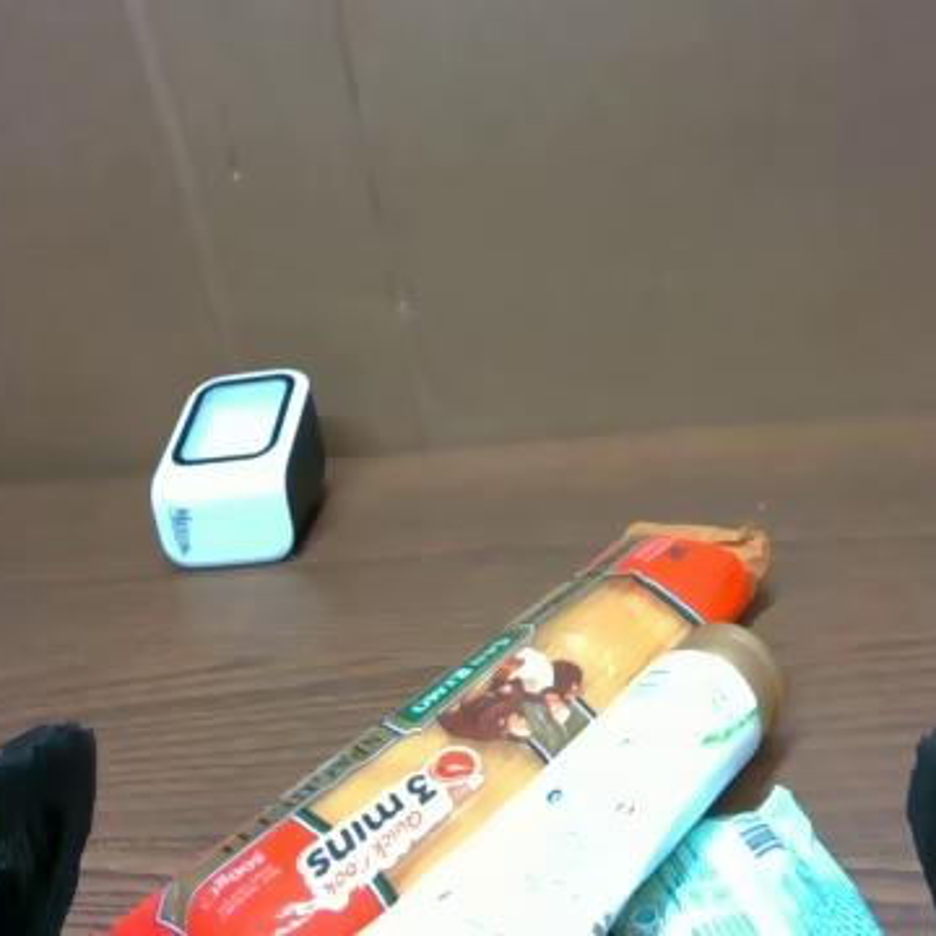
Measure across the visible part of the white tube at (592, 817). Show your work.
Actual span ≈ 4.8 cm
Opposite edges: (547, 769), (646, 875)
Span in pixels = √((646 - 547)² + (875 - 769)²) = 145 px
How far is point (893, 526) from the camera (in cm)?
46.2
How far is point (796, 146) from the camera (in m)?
0.536
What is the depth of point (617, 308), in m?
0.600
